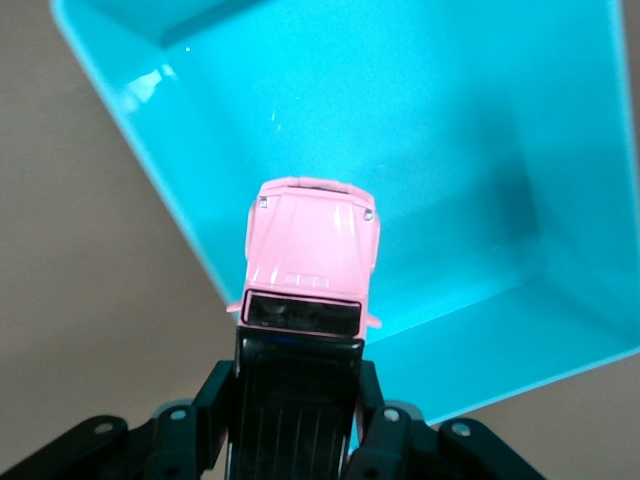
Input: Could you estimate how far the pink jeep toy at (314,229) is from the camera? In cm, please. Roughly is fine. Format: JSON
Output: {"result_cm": 14}
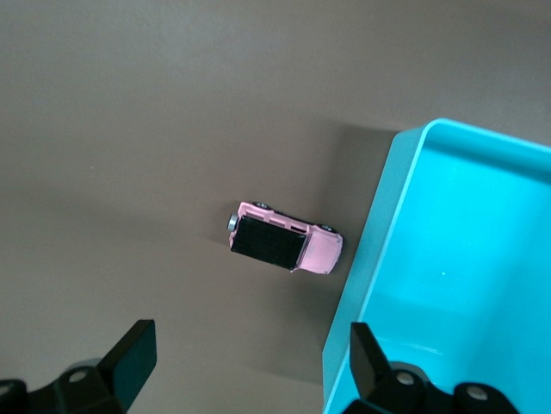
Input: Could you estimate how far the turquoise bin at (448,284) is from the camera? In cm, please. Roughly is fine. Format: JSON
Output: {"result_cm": 40}
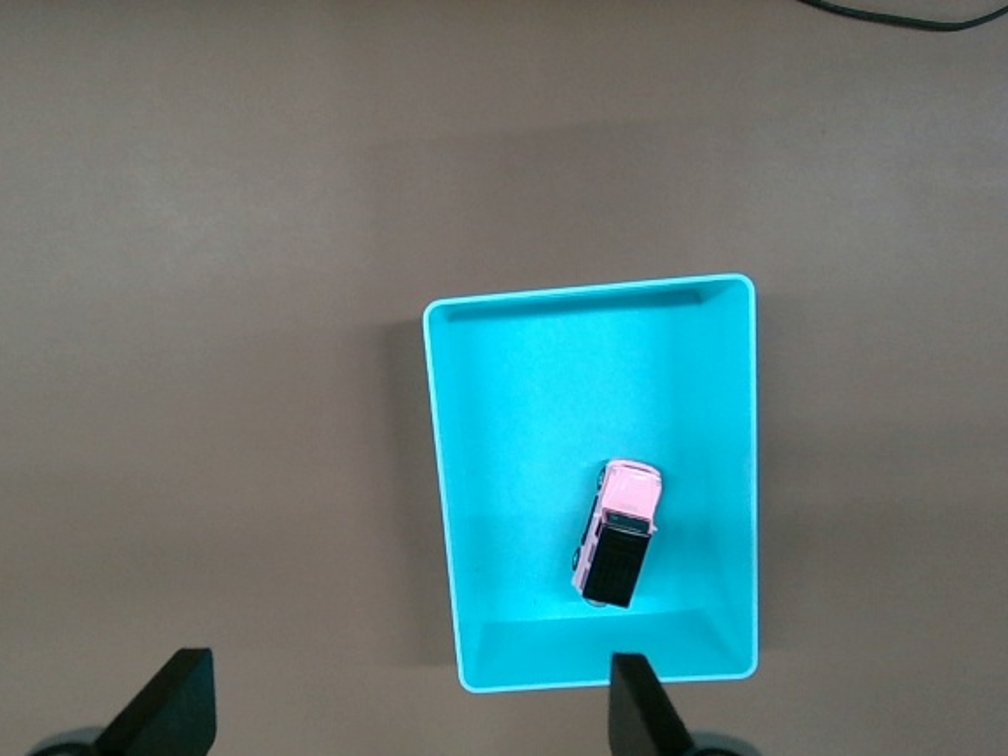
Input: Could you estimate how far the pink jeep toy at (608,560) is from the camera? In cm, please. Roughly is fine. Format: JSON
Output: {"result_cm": 57}
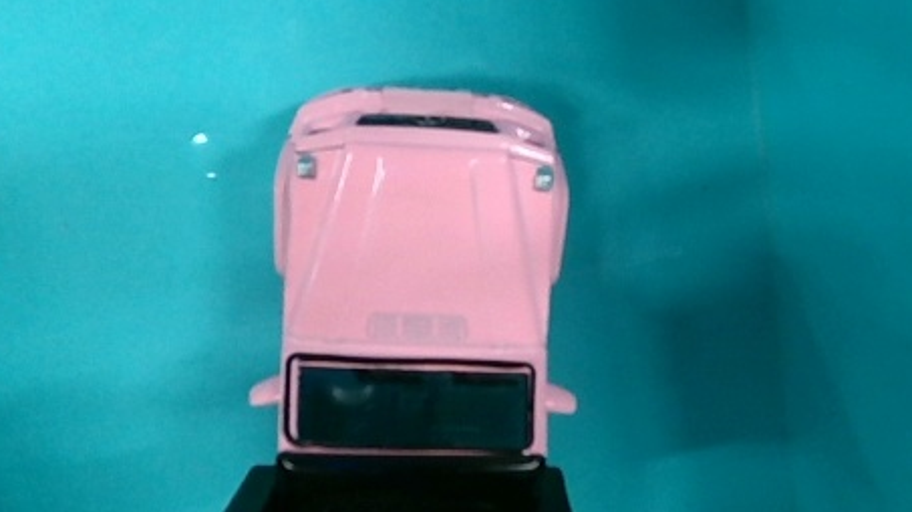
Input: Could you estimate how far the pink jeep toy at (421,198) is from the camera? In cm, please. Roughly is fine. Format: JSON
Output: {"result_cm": 13}
